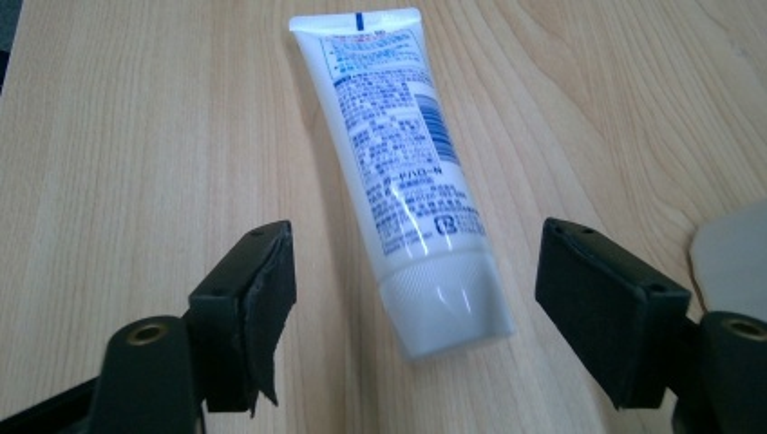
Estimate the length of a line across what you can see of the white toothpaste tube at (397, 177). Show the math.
Actual size ~ 3.8 cm
Edge pixels: (352, 191), (456, 159)
Size in pixels = sqrt((456 - 352)**2 + (191 - 159)**2) = 109 px
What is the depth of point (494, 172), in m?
0.171
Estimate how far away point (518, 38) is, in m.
0.199
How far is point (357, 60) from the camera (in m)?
0.154
